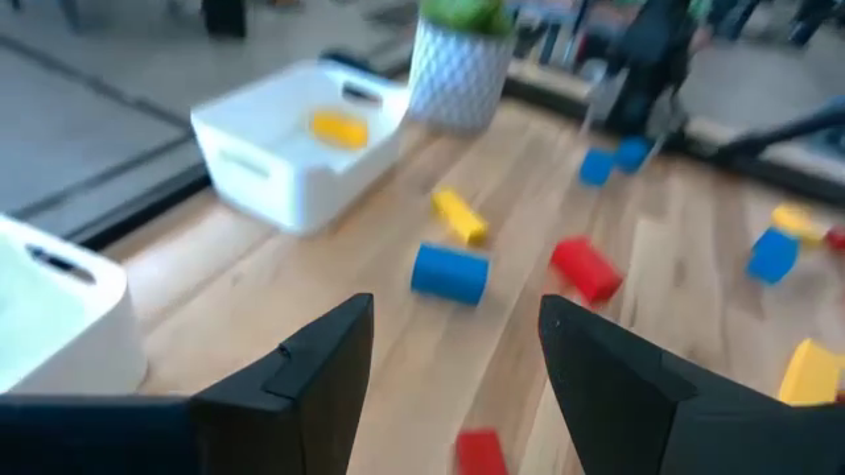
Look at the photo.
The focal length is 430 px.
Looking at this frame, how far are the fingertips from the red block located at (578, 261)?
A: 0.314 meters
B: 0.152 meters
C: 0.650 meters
A
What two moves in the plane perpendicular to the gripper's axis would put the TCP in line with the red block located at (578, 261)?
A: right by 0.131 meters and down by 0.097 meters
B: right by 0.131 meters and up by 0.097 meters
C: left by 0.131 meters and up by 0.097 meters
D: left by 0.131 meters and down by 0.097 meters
A
